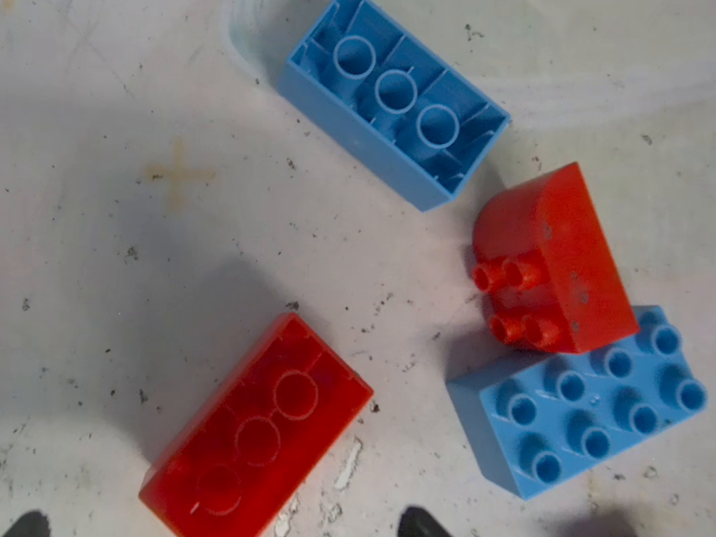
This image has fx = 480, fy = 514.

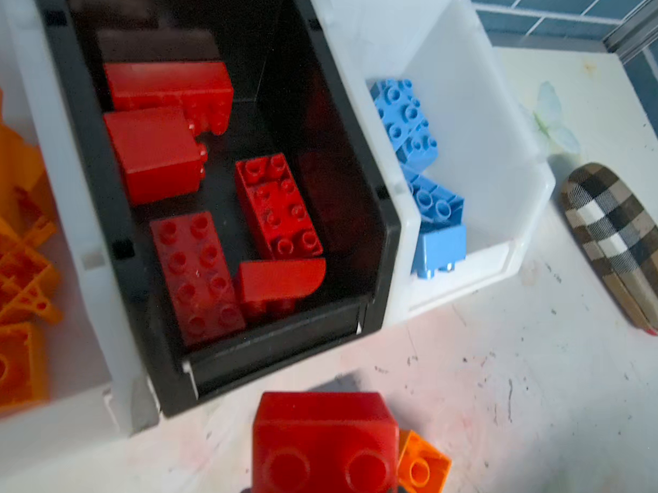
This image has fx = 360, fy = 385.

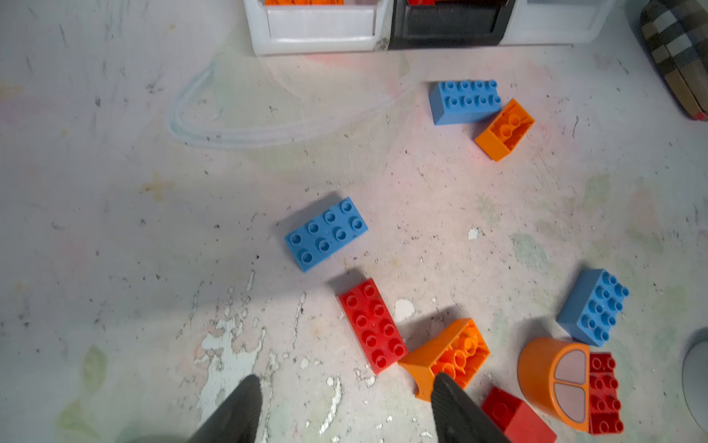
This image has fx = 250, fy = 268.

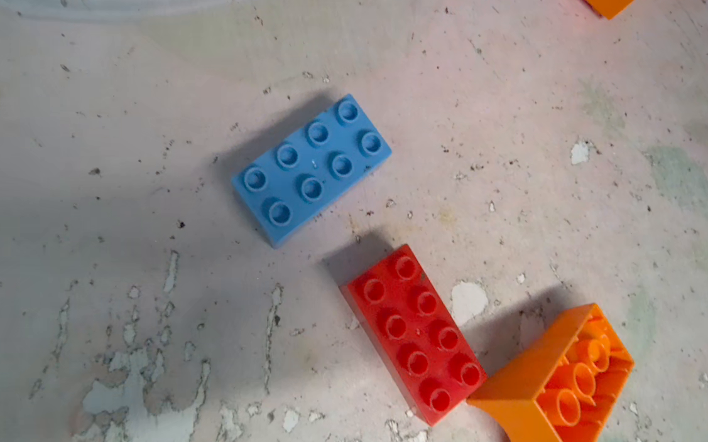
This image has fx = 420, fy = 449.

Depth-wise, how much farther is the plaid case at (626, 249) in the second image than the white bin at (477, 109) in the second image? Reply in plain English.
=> Depth difference is 0.063 m.
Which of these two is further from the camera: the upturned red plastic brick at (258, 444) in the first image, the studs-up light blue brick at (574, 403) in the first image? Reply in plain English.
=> I think the studs-up light blue brick.
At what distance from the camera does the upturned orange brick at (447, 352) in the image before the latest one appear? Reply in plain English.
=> Estimated at 0.200 m.
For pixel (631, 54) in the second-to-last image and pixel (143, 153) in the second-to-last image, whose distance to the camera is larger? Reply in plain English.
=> Pixel (631, 54) in the second-to-last image is the farther one.
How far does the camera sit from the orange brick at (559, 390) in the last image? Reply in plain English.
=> That's 0.172 m.
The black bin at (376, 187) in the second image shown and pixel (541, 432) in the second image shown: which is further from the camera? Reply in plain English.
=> Pixel (541, 432) in the second image shown, by depth.
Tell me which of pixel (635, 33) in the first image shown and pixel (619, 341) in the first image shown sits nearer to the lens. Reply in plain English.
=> Pixel (619, 341) in the first image shown is the nearer one.
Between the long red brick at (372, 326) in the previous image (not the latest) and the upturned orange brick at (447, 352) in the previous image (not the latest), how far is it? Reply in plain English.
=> Roughly 0.065 m in a straight line.
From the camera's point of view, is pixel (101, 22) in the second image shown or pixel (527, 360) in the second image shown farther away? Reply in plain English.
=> My answer is pixel (527, 360) in the second image shown.
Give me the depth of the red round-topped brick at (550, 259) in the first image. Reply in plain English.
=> The camera is 0.158 m from the red round-topped brick at (550, 259) in the first image.
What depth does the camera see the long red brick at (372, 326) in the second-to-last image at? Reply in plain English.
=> It's 0.196 m away.
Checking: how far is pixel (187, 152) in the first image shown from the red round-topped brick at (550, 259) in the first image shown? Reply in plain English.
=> Approximately 0.114 m.
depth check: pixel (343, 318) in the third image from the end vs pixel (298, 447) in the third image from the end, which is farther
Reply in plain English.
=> That's pixel (343, 318) in the third image from the end.
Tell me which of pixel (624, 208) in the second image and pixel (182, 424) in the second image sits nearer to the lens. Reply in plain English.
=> The closer one is pixel (182, 424) in the second image.
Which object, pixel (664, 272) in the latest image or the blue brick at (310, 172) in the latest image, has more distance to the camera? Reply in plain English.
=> Pixel (664, 272) in the latest image.
